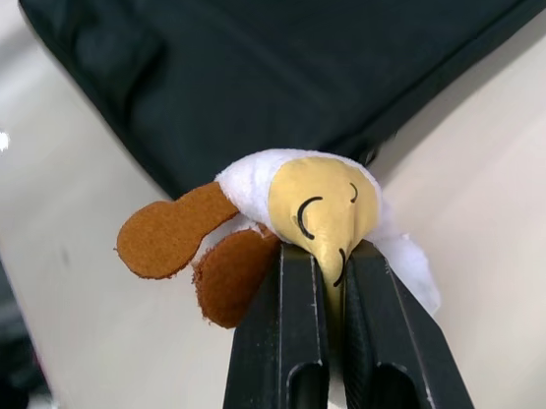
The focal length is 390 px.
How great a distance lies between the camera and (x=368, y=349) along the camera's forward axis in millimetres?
60

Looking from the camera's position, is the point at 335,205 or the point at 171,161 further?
the point at 171,161

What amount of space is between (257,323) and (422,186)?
0.496ft

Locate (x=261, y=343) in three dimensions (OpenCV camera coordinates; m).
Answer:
(-0.002, 0.023, 0.063)

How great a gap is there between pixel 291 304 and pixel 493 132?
18.5 cm

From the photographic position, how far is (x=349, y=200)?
84 mm

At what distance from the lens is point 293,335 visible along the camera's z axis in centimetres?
6.1

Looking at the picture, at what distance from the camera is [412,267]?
95mm

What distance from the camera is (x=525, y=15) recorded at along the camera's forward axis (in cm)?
20.8

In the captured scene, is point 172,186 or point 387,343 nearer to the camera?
point 387,343

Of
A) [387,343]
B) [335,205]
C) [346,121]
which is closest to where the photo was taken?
[387,343]

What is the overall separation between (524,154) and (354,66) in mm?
98

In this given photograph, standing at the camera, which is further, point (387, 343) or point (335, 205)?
point (335, 205)

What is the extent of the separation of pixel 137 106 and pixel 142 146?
29mm

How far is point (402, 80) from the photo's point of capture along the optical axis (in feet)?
0.60

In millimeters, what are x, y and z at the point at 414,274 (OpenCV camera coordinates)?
(35, 17, 95)

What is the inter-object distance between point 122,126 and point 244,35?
0.09m

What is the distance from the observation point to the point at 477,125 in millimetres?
205

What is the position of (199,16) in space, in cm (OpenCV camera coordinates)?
(-4.6, -11.8, 24.3)

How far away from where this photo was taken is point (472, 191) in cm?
18.6

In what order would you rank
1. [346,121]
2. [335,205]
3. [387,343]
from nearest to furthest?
[387,343] < [335,205] < [346,121]

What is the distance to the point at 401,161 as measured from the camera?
20.2 centimetres

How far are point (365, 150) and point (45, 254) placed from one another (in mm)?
190
